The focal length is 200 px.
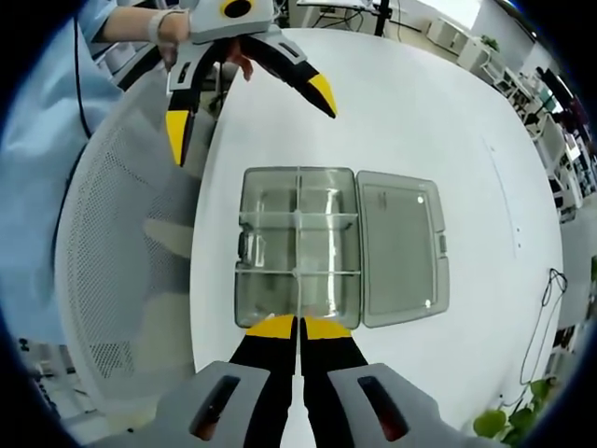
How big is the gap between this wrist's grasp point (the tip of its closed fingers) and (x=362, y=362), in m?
0.069

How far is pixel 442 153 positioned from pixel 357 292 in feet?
0.934

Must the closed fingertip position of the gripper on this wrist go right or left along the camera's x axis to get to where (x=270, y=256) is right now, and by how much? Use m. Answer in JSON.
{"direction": "left", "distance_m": 0.038}

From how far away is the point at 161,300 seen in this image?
199mm

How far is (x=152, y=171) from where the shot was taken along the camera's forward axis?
0.665 ft

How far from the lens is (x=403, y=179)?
0.210 meters

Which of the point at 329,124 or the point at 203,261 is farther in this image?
the point at 329,124

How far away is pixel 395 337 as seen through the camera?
19.6 cm

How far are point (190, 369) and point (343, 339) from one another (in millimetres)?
249

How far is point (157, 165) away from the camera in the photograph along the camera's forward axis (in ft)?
0.682

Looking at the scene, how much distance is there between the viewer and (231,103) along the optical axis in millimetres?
292

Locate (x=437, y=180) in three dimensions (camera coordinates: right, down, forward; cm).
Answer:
(21.4, -7.5, 24.6)

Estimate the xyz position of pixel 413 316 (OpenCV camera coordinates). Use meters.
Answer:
(0.124, 0.095, 0.172)

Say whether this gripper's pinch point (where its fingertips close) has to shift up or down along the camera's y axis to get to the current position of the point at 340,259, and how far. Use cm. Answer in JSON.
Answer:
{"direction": "up", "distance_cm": 2.6}

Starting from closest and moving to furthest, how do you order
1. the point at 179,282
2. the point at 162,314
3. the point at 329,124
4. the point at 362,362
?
the point at 362,362 < the point at 162,314 < the point at 179,282 < the point at 329,124

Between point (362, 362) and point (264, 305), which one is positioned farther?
point (264, 305)

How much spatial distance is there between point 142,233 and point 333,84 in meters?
0.402

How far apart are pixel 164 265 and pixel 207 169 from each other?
0.488 feet

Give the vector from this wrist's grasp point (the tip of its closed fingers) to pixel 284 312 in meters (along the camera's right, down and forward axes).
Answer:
(-0.020, 0.032, 0.081)

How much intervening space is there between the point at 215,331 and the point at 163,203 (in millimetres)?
182

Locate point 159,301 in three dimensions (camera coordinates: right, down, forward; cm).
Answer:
(-18.0, 9.3, 19.5)

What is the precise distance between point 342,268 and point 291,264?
0.059 meters

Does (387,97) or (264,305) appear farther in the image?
(387,97)

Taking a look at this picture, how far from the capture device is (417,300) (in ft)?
0.601

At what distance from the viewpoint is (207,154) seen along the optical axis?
0.281 metres

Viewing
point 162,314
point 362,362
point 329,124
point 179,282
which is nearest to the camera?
point 362,362

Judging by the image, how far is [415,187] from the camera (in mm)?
213
